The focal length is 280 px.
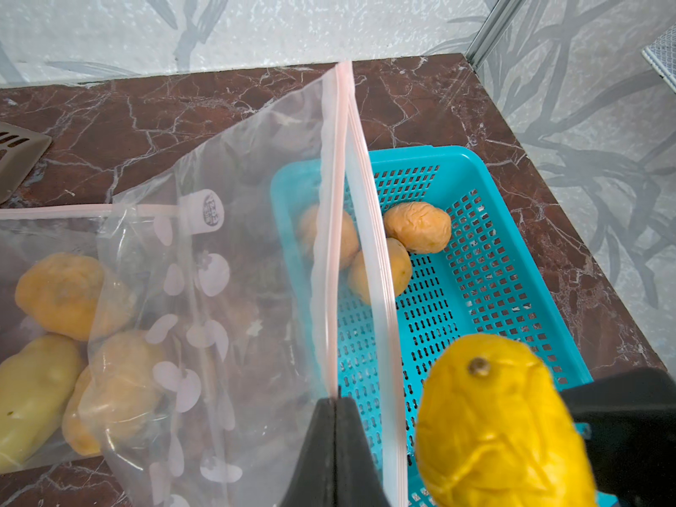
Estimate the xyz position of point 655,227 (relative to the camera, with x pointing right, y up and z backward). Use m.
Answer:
(0.520, 0.040, -0.467)

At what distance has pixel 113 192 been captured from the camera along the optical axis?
33.4 centimetres

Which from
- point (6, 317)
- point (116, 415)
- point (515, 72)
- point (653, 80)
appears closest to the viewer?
point (116, 415)

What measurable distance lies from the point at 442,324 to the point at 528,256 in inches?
4.97

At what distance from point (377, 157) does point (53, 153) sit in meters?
0.382

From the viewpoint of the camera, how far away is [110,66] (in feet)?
1.302

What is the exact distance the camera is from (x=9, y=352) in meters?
0.256

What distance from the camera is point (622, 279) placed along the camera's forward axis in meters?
0.520

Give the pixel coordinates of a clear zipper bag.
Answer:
[332, 220]

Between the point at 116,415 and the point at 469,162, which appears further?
the point at 469,162

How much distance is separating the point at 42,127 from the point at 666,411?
0.580m

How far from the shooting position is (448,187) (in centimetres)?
37.8

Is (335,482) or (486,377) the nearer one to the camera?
(335,482)

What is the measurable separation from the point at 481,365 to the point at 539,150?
0.664 m

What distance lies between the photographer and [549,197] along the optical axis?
20.46 inches

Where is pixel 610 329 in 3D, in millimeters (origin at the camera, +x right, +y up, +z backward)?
(425, -110, -445)

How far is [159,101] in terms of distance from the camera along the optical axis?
0.391 metres

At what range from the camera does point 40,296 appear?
0.770 ft
